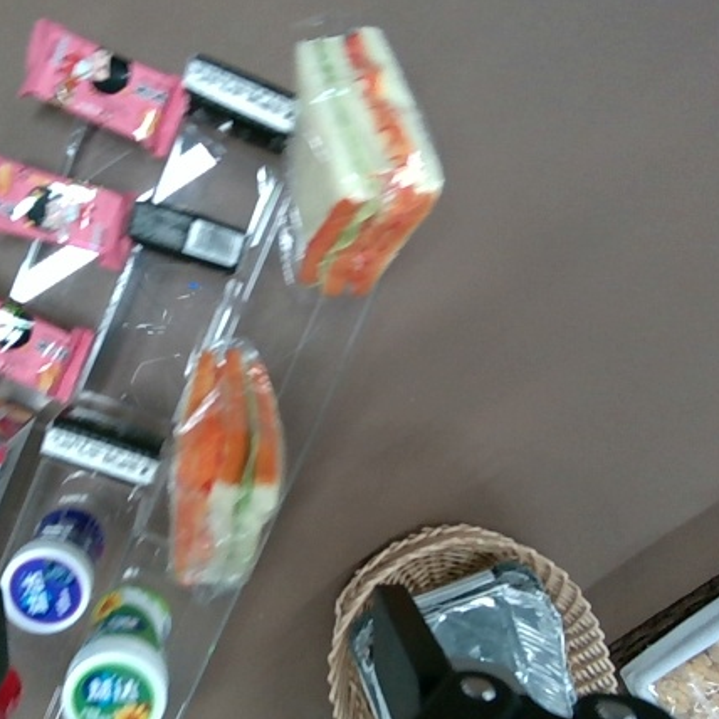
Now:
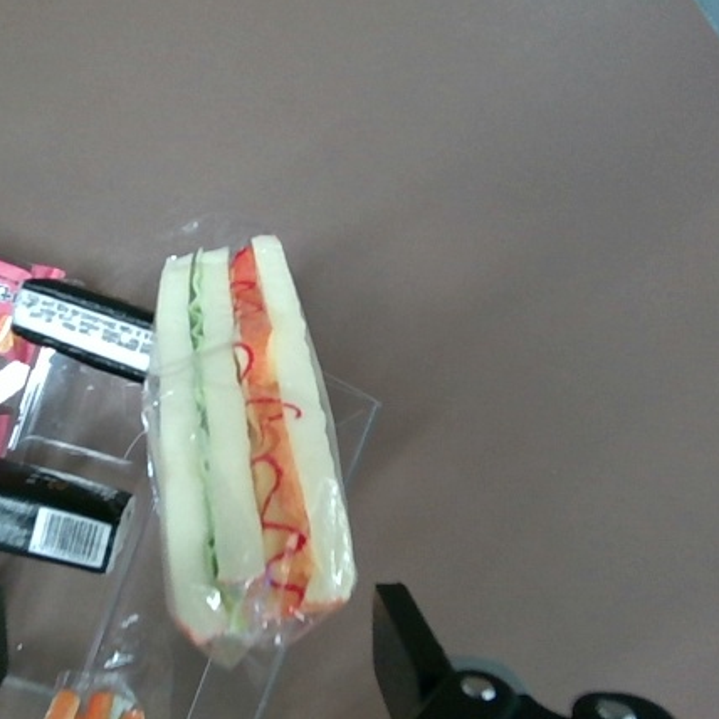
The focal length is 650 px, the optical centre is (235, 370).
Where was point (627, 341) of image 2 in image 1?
[606, 177]
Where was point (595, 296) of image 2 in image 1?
[585, 140]
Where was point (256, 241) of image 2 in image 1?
[363, 29]
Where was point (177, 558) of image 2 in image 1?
[339, 169]
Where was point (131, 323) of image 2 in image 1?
[267, 91]
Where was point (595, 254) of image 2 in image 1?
[587, 106]
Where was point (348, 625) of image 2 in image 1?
[380, 389]
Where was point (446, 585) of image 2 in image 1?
[456, 361]
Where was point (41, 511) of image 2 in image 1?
[195, 222]
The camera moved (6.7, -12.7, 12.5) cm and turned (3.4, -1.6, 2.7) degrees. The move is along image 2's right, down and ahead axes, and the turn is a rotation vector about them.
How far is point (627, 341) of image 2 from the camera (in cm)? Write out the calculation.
In image 1: (606, 177)
Lens distortion: small
With the camera's turn undone = (606, 177) rotated by (-3.4, 1.6, -2.7) degrees = (615, 198)
Disparity in y = 198 - 341 = -143 px
Pixels from centre = 198 - 370 = -172 px
Depth = (focal length * move down - pixels from centre * move ahead) / disparity = (650 * (-12.7) - (-172) * 12.5) / (-143) = (-8255 - (-2150)) / (-143) = -6105 / (-143) = 42.7 cm
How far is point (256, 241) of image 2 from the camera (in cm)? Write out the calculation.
In image 1: (363, 29)
Lens distortion: small
With the camera's turn undone = (363, 29) rotated by (-3.4, 1.6, -2.7) degrees = (363, 69)
Disparity in y = 69 - 241 = -172 px
Pixels from centre = 69 - 370 = -301 px
Depth = (focal length * move down - pixels from centre * move ahead) / disparity = (650 * (-12.7) - (-301) * 12.5) / (-172) = (-8255 - (-3762.5)) / (-172) = -4492.5 / (-172) = 26.1 cm
